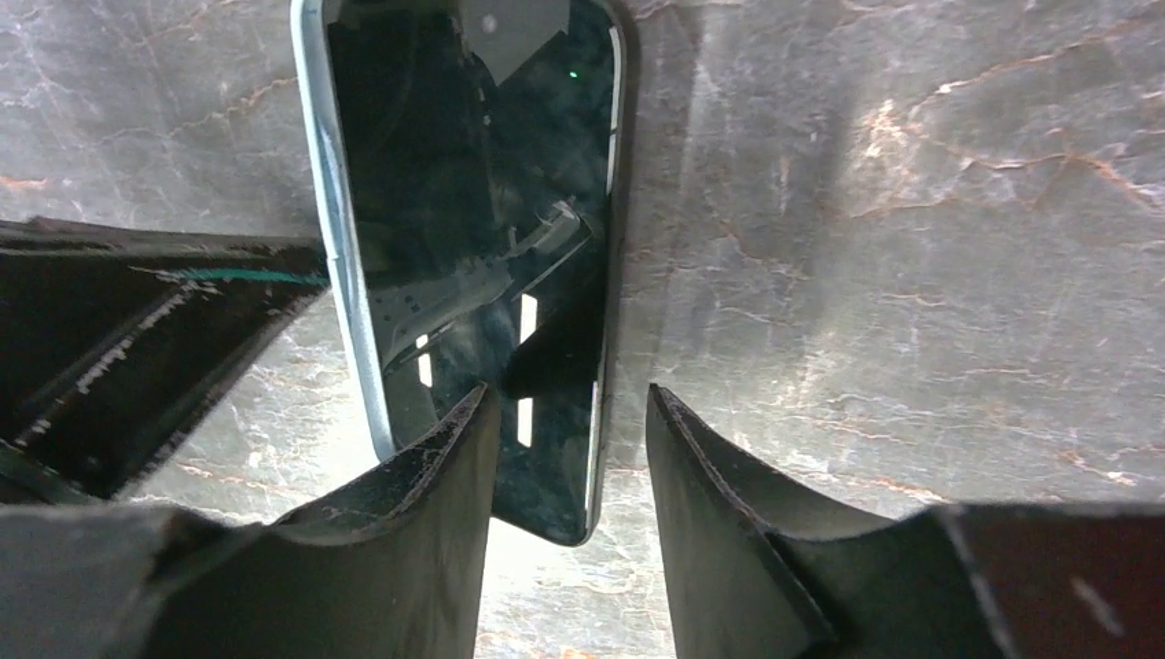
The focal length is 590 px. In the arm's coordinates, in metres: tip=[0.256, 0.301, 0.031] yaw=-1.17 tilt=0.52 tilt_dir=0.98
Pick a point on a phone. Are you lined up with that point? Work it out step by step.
Phone: pixel (467, 113)
Where the gripper would land: (586, 375)
Offset right in the image ≈ -0.028 m
Offset up in the image ≈ 0.066 m
Image right, in the arm's axes = (cos(yaw), sin(yaw)) = (cos(-1.17), sin(-1.17)) = (0.390, -0.921)
Image up, in the arm's axes = (-sin(yaw), cos(yaw)) = (0.921, 0.390)
Move = offset right × image right + offset up × image up = -0.028 × (0.390, -0.921) + 0.066 × (0.921, 0.390) = (0.050, 0.052) m
Goal = tip + move = (0.256, 0.301) + (0.050, 0.052) = (0.306, 0.353) m
Length of the move = √(0.050² + 0.052²) = 0.072 m
Lined up (within 0.02 m)? 0.072 ≥ 0.02, so no
